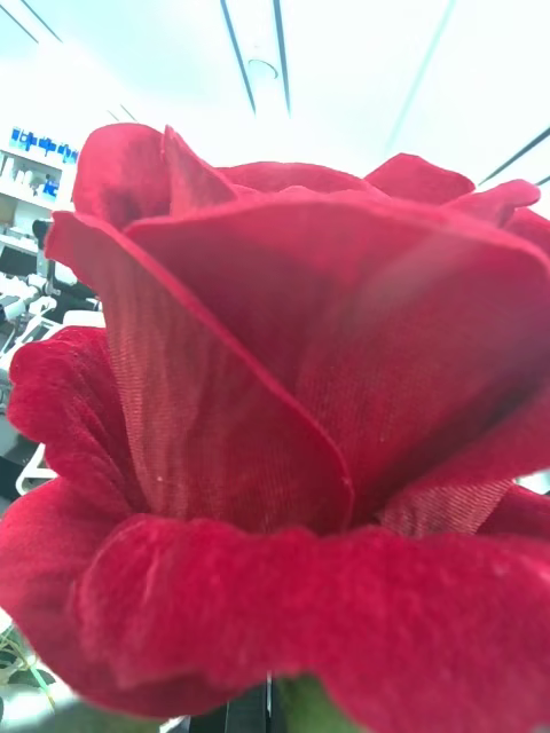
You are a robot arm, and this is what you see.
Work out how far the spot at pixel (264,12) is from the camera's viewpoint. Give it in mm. Somewhere near 2863 millimetres.
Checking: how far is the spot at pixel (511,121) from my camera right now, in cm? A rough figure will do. 307 centimetres.
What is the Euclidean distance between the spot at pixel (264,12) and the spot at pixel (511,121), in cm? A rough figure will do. About 182 centimetres.
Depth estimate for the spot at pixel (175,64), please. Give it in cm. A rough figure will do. Its depth is about 368 centimetres.
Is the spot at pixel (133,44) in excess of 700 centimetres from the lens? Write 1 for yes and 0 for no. 0
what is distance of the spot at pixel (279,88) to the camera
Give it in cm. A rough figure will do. About 354 centimetres.
